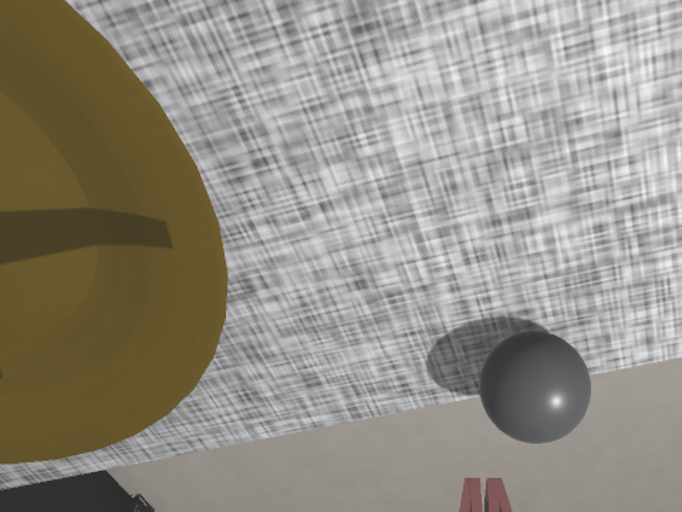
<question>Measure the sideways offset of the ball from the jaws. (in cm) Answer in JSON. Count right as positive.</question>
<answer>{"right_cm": 2.7}</answer>
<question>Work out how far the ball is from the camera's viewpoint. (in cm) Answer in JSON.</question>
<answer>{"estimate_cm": 23.8}</answer>
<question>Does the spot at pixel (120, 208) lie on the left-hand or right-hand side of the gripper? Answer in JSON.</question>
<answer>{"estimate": "left"}</answer>
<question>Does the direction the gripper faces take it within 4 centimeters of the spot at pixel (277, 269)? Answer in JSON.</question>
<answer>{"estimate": false}</answer>
